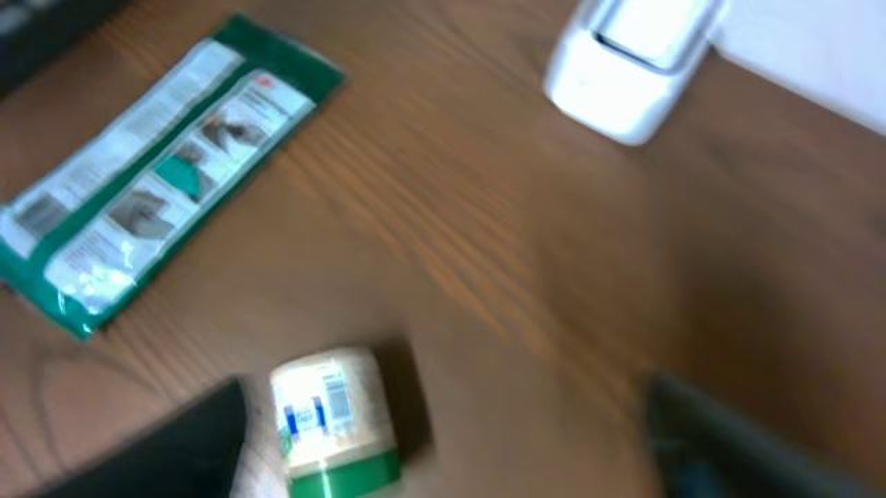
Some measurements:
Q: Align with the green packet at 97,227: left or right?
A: left
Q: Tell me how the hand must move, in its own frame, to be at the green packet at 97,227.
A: Left: 0.268 m, down: 0.059 m and forward: 0.248 m
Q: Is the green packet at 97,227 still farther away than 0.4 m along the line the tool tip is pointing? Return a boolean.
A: False
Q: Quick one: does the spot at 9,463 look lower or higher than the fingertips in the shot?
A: Lower
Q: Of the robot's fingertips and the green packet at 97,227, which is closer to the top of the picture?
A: The green packet at 97,227
